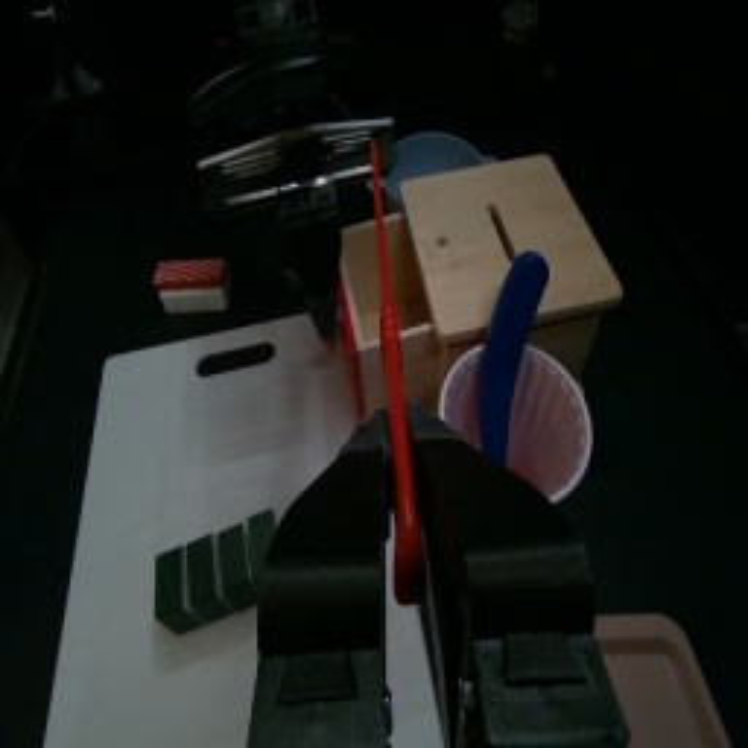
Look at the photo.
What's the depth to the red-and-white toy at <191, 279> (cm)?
49.3 cm
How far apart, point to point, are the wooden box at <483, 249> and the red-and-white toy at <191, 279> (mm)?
312 mm
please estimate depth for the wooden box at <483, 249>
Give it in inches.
14.9 in
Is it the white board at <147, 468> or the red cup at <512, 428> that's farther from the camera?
the white board
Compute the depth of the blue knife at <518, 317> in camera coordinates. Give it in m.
0.313 m
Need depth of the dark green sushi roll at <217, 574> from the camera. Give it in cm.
33.4 cm
